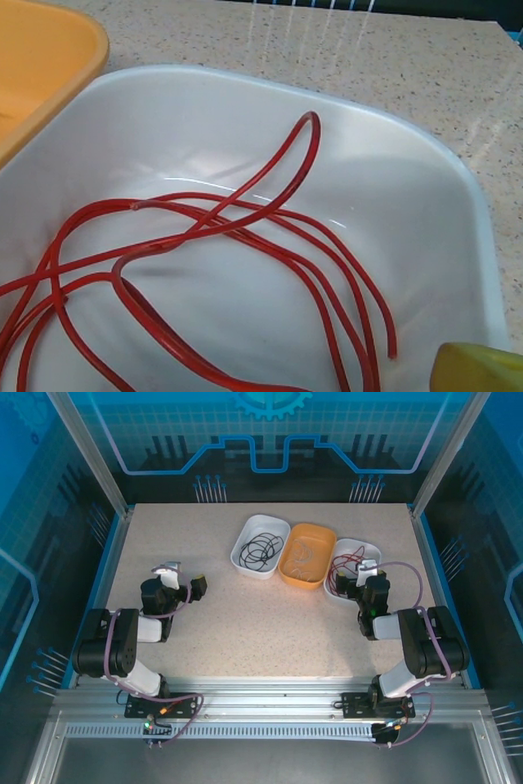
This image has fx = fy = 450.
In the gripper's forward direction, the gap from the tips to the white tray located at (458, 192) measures 7.8 cm.
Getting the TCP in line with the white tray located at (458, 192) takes 9.1 cm right and 0.4 cm up.
